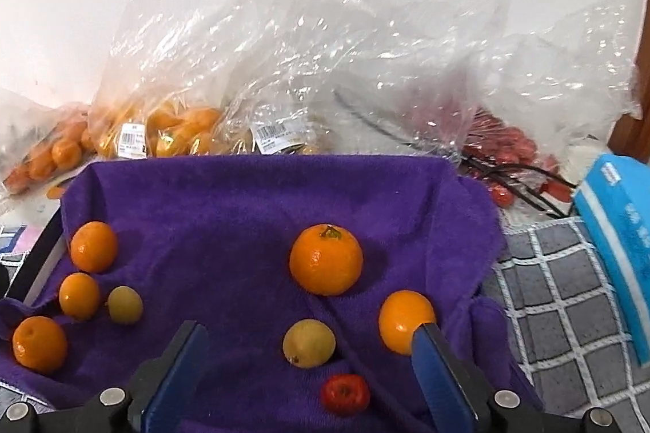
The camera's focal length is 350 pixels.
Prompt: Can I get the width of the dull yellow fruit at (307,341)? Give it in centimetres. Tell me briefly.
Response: 2.7 centimeters

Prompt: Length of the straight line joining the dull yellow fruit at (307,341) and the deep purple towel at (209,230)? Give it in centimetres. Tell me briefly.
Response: roughly 12.8 centimeters

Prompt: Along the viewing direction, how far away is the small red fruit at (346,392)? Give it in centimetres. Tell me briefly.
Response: Somewhere near 15.9 centimeters.

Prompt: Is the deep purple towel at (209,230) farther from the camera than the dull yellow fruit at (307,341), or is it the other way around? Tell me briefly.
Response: The deep purple towel.

